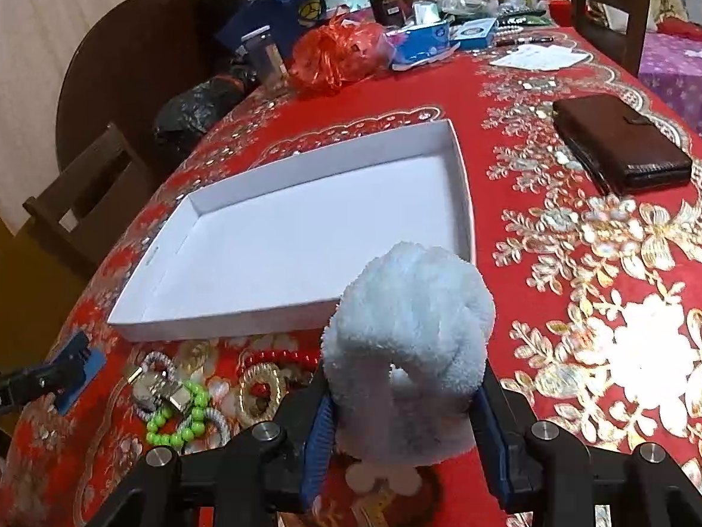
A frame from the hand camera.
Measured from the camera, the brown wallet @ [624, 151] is 10.0 inches away.
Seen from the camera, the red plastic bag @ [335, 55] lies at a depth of 24.5 inches.
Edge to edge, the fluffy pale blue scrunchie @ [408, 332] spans 1.7 inches.
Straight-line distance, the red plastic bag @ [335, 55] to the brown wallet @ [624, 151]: 22.6 inches.
